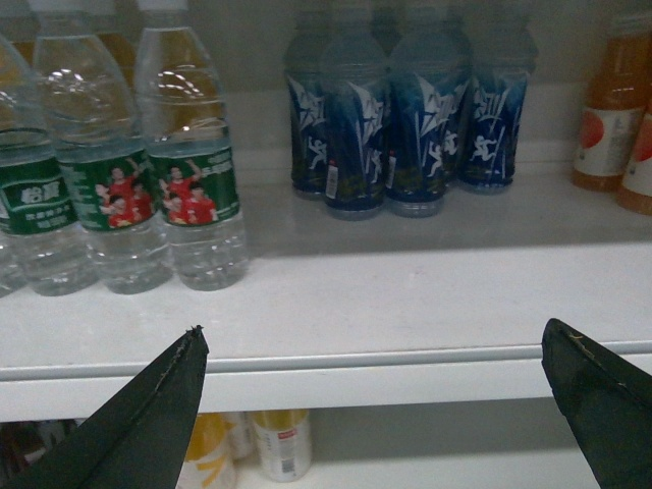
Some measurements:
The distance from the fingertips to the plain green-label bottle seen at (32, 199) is 0.319 m.
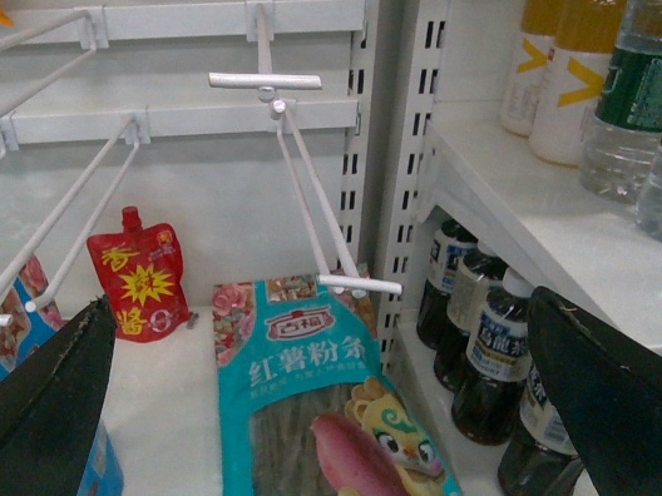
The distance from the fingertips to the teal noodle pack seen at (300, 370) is 0.437 m.
